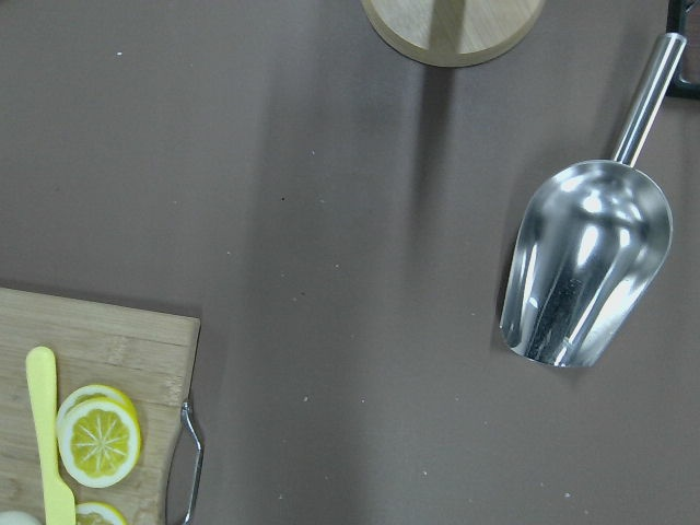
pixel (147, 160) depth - 0.41 m
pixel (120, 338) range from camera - 0.38 m
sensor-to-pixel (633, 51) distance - 0.39 m
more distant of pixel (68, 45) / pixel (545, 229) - pixel (68, 45)
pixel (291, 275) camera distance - 0.39 m
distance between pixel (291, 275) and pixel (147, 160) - 0.15 m
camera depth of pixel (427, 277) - 0.38 m
